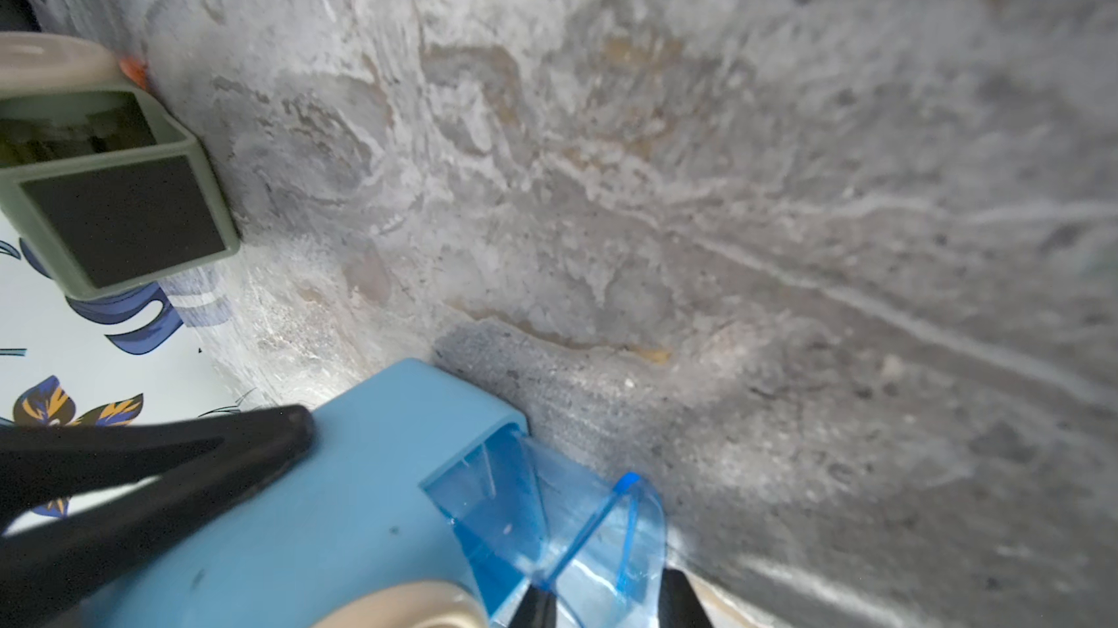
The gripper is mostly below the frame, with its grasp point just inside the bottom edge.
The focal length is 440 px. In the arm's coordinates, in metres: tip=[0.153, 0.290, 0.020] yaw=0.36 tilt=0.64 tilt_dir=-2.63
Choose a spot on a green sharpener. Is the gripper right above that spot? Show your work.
Green sharpener: at (112, 198)
Spot straight below the gripper: (615, 597)
Error right in the picture: about -0.210 m
Error up in the picture: about 0.050 m
Picture right, in the arm's axes = (cos(yaw), sin(yaw)) = (cos(0.36), sin(0.36)) = (0.936, 0.352)
Picture up, in the arm's axes = (-sin(yaw), cos(yaw)) = (-0.352, 0.936)
Move = error right * picture right + error up * picture up = -0.210 * (0.936, 0.352) + 0.050 * (-0.352, 0.936) = (-0.214, -0.027) m
Target = tip + move = (0.153, 0.290) + (-0.214, -0.027) = (-0.061, 0.263) m
Distance to move = sqrt((-0.214)^2 + (-0.027)^2) = 0.216 m
Lined up (within 0.02 m)? 0.216 >= 0.02, so no
